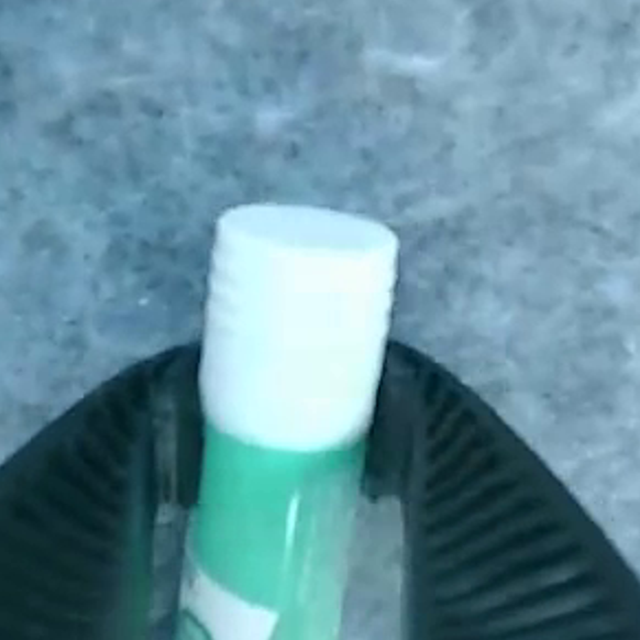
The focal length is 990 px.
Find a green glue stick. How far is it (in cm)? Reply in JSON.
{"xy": [302, 276], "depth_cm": 10.1}
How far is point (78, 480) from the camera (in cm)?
10.0
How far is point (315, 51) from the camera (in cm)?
11.3
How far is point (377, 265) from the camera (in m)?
0.105
